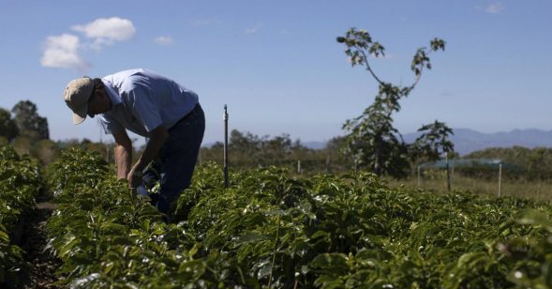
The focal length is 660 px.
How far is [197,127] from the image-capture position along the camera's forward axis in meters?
5.41

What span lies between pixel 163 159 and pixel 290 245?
267 cm

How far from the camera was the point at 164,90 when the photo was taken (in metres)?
5.16

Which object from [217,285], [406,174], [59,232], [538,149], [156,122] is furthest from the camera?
[538,149]

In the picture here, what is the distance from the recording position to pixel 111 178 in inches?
227

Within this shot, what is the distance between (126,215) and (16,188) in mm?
2969

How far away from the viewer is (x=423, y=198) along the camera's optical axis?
616 centimetres

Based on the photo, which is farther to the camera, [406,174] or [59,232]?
[406,174]

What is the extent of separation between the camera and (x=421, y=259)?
2543mm

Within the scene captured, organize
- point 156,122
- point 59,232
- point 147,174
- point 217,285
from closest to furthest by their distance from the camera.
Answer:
point 217,285, point 59,232, point 156,122, point 147,174

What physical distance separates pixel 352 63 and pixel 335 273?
1048 cm

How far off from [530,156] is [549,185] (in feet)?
17.4

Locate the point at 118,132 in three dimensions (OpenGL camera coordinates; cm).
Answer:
(-128, 10, -539)

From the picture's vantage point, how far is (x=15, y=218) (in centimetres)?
488

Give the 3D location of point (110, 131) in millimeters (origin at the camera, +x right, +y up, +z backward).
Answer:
(-1356, 103, -5406)

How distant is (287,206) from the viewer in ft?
10.4

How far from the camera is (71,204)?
15.0 ft

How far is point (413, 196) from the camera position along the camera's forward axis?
596cm

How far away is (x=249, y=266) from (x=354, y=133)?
9330mm

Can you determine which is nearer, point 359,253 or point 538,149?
point 359,253

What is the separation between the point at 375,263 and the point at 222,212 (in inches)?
68.9

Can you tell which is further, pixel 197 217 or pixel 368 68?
pixel 368 68

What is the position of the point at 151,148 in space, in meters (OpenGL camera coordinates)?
(-0.93, -0.03, -4.91)
